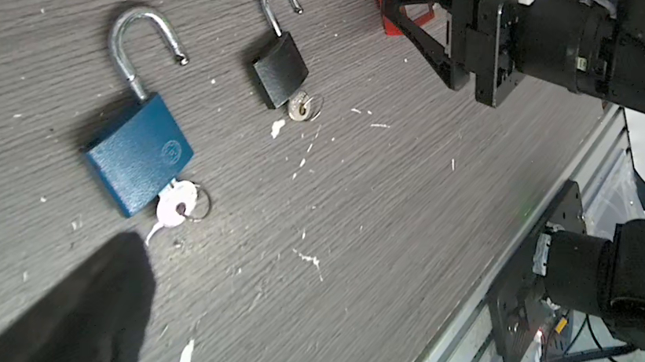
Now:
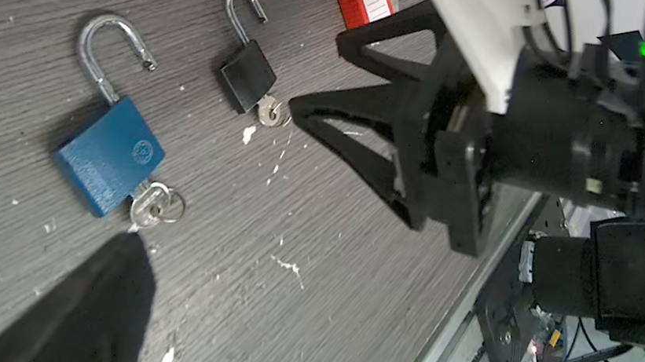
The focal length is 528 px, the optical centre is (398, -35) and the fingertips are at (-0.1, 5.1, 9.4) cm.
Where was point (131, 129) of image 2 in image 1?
[160, 127]
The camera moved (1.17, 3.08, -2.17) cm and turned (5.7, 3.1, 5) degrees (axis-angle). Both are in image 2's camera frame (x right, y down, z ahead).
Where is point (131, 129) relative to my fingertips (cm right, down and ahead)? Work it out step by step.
In image 1: (160, 127)
Lens distortion: small
Corrected for the turn = (160, 127) rotated by (-5.7, -3.1, -5) degrees = (133, 215)
Parallax in y = 215 − 129 = 86 px
Pixels from centre = 215 − (-35) = 250 px
Depth = (focal length × move down − pixels from centre × move ahead) ÷ parallax = (528 × 3.08 − 250 × (-2.17)) ÷ 86 = (1626.24 − (-542.5)) ÷ 86 = 2168.74 ÷ 86 = 25.2 cm
Right of the camera ≈ -12.8 cm
Down from the camera ≈ 7.4 cm
Offset = (right, down, depth) − fingertips = (-12.8, 7.4, 25.2) − (-0.1, 5.1, 9.4) = (-12.7, 2.3, 15.8) cm
Would the fingertips close on that exact spot? no
